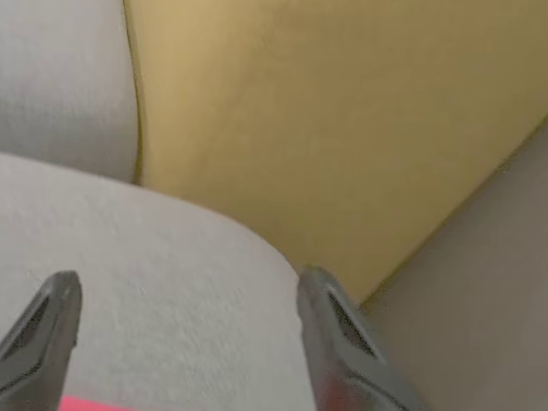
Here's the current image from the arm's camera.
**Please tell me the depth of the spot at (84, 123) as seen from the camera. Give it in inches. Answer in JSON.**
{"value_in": 18.1}

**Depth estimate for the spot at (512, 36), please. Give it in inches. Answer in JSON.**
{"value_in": 17.5}

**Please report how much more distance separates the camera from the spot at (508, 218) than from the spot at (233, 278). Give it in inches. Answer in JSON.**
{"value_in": 8.3}

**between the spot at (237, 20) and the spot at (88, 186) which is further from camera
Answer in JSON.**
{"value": "spot at (237, 20)"}

